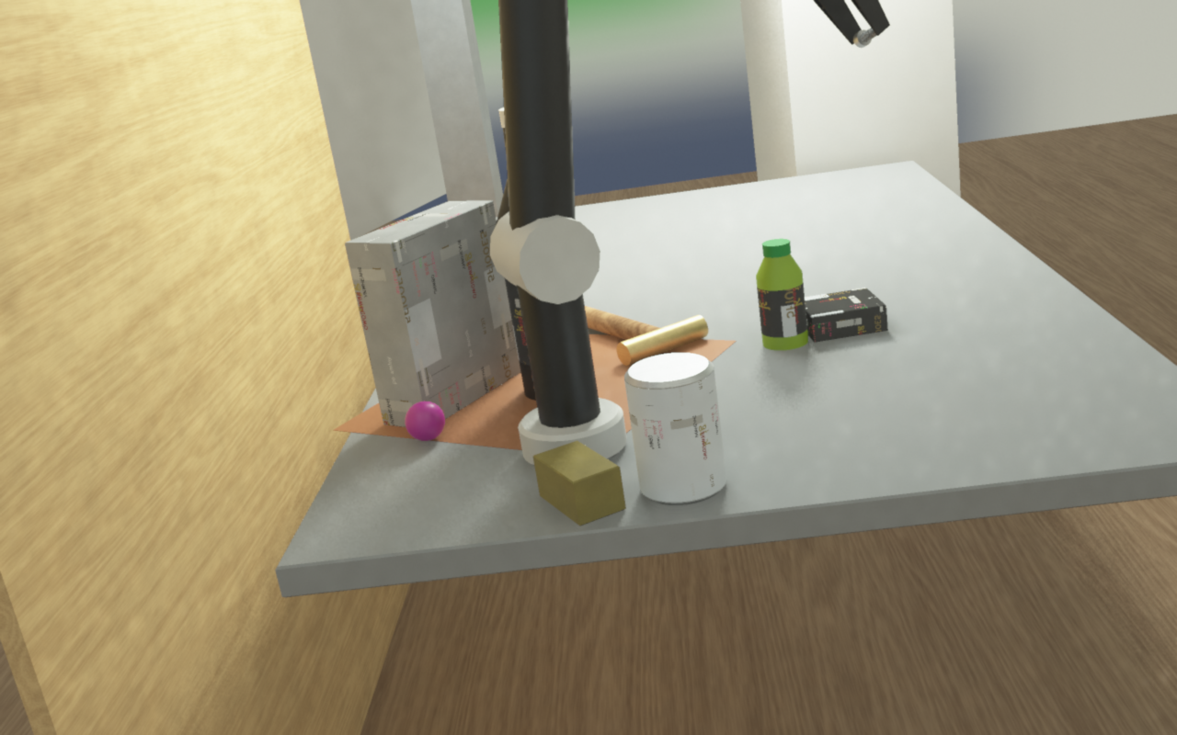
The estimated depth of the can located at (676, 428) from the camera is thirty-eight inches.
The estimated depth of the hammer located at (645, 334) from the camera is fifty-three inches.
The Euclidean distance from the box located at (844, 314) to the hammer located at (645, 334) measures nine inches.
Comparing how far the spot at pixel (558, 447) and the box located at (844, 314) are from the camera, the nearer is the spot at pixel (558, 447).
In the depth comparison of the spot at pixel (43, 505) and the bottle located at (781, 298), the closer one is the spot at pixel (43, 505).
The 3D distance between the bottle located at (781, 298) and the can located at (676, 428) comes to fifteen inches.
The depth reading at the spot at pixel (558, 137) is forty inches.
